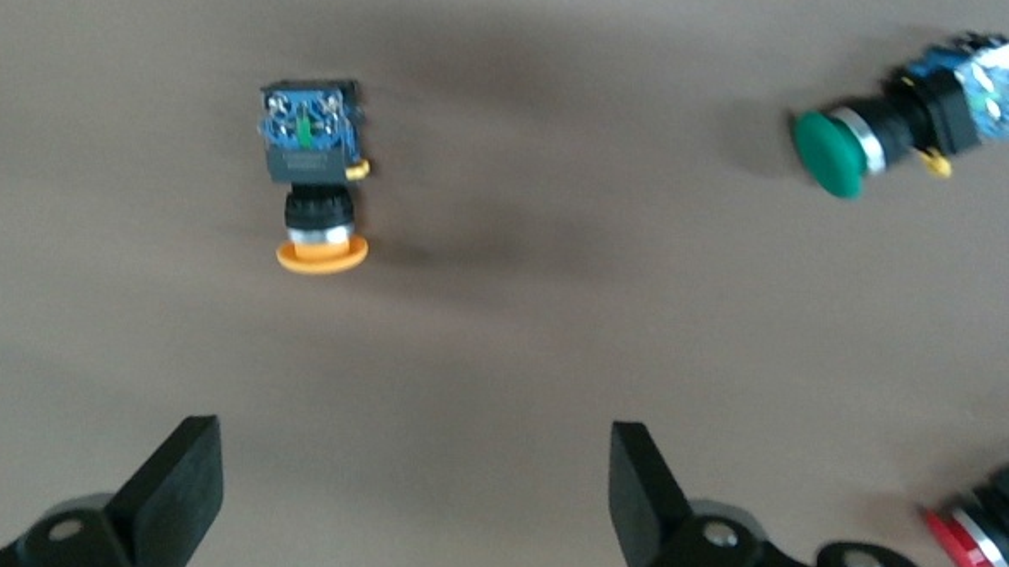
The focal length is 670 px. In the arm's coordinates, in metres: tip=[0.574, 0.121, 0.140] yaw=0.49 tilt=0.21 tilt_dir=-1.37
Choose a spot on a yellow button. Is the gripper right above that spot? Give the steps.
Yellow button: pixel (319, 184)
Where the gripper would land: (457, 225)
Error right in the picture ≈ -0.054 m
Error up in the picture ≈ 0.029 m
Picture right, in the arm's axes = (cos(yaw), sin(yaw)) = (cos(0.49), sin(0.49)) = (0.882, 0.471)
Picture up, in the arm's axes = (-sin(yaw), cos(yaw)) = (-0.471, 0.882)
Move = error right × picture right + error up × picture up = -0.054 × (0.882, 0.471) + 0.029 × (-0.471, 0.882) = (-0.061, 0.000) m
Target = tip + move = (0.574, 0.121) + (-0.061, 0.000) = (0.513, 0.121) m
Length of the move = √((-0.061)² + 0.000²) = 0.061 m
Lined up (within 0.02 m)? 0.061 ≥ 0.02, so no
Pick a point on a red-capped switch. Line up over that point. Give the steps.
Red-capped switch: pixel (967, 542)
Where the gripper would land: (457, 225)
Error right in the picture ≈ 0.248 m
Error up in the picture ≈ -0.156 m
Picture right, in the arm's axes = (cos(yaw), sin(yaw)) = (cos(0.49), sin(0.49)) = (0.882, 0.471)
Picture up, in the arm's axes = (-sin(yaw), cos(yaw)) = (-0.471, 0.882)
Move = error right × picture right + error up × picture up = 0.248 × (0.882, 0.471) + (-0.156) × (-0.471, 0.882) = (0.292, -0.021) m
Target = tip + move = (0.574, 0.121) + (0.292, -0.021) = (0.866, 0.100) m
Length of the move = √(0.292² + (-0.021)²) = 0.293 m
Lined up already (within 0.02 m)? 0.293 ≥ 0.02, so no
